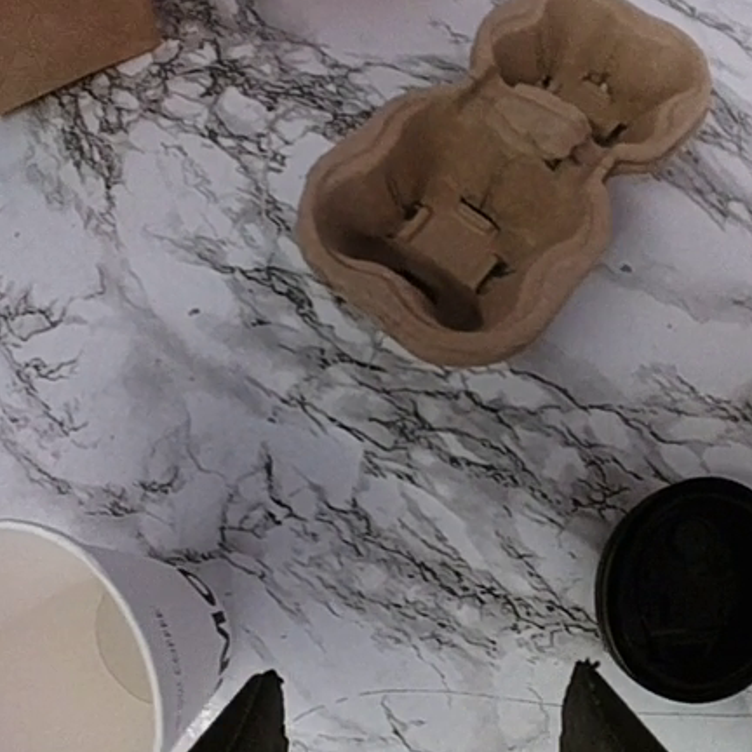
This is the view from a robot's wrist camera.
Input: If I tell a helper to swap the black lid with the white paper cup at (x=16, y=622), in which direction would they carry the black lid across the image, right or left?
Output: Left.
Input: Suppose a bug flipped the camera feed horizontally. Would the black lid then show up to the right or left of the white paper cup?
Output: Left.
